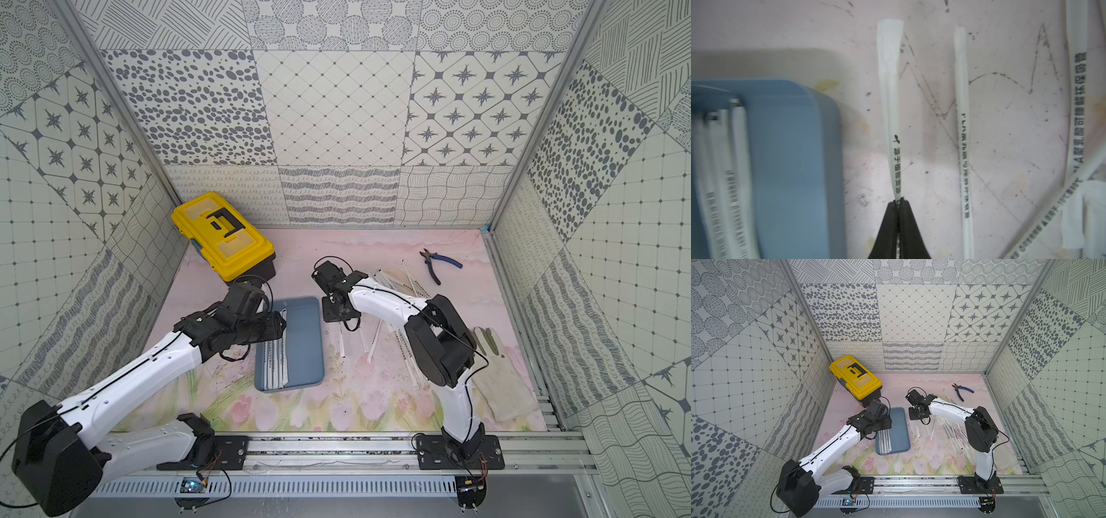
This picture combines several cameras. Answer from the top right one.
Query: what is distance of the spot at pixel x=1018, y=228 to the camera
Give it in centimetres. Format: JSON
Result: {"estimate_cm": 13.5}
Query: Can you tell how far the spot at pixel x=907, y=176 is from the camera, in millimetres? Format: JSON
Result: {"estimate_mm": 139}
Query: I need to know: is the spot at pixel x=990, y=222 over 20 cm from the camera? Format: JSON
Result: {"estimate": false}
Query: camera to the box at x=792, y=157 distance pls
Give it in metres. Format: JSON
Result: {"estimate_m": 0.143}
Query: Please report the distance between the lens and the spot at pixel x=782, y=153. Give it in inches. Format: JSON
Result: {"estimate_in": 5.6}
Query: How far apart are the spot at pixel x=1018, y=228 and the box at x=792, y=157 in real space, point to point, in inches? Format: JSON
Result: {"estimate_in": 8.9}
